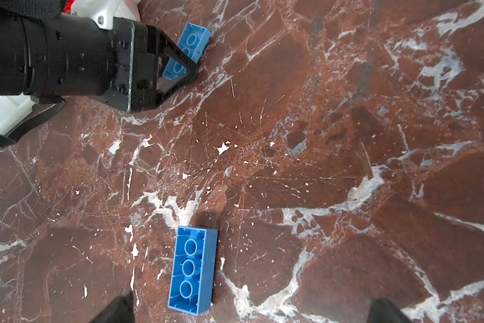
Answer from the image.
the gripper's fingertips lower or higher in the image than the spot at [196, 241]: Lower.
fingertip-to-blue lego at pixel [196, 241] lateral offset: Left: 4 cm.
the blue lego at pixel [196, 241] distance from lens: 24 cm.
